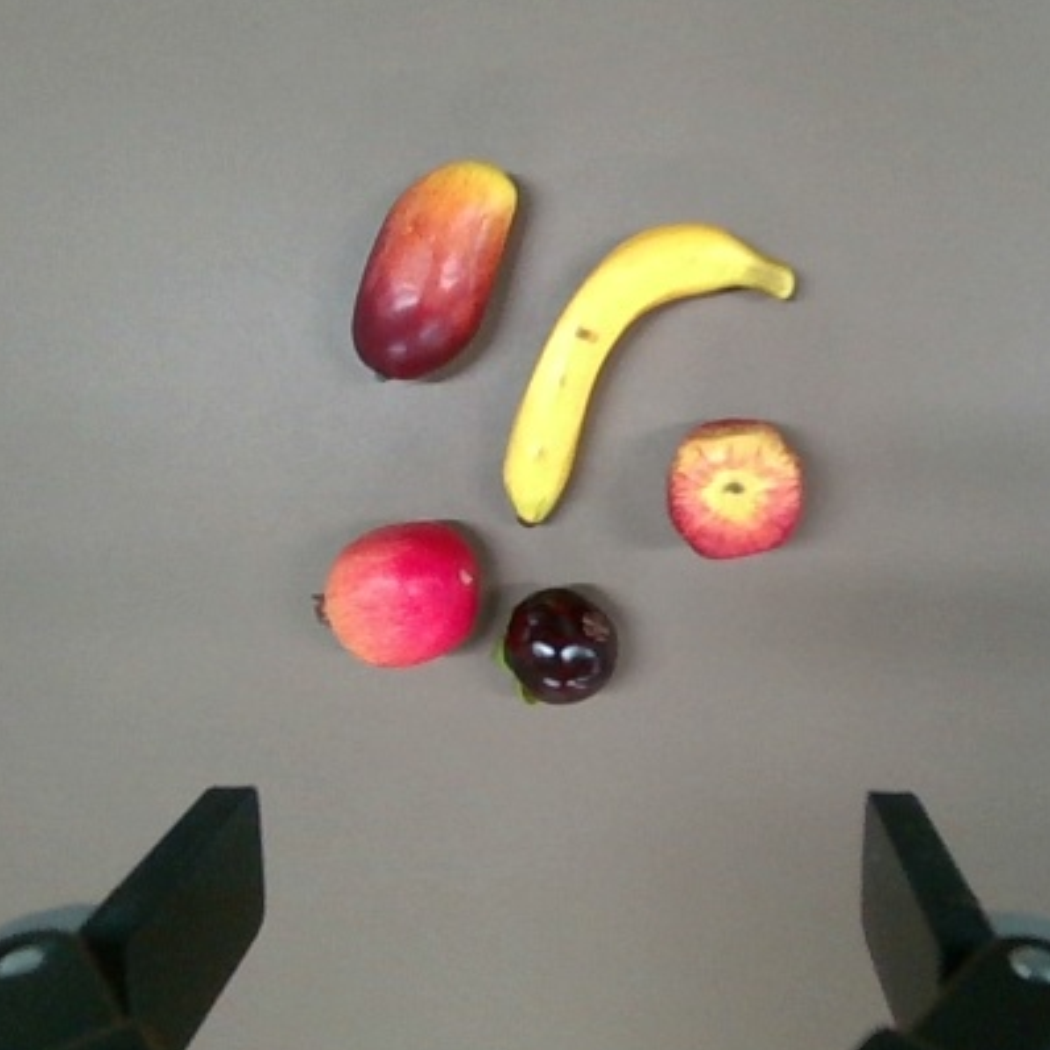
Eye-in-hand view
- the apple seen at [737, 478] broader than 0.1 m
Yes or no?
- No
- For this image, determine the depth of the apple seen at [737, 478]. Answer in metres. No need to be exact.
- Maybe 0.50 m.
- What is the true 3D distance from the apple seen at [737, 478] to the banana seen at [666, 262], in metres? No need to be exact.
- Somewhere around 0.12 m.
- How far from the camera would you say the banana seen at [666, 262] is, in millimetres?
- Roughly 521 mm from the viewpoint.
